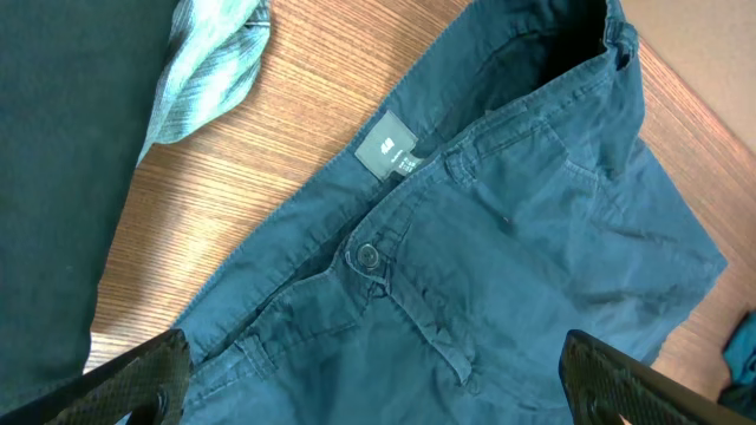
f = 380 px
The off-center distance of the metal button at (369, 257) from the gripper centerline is 0.6 centimetres to the left.
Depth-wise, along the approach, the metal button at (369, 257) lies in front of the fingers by 13.5 centimetres.
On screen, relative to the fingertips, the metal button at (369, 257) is higher.
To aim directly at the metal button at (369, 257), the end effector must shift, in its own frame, down.
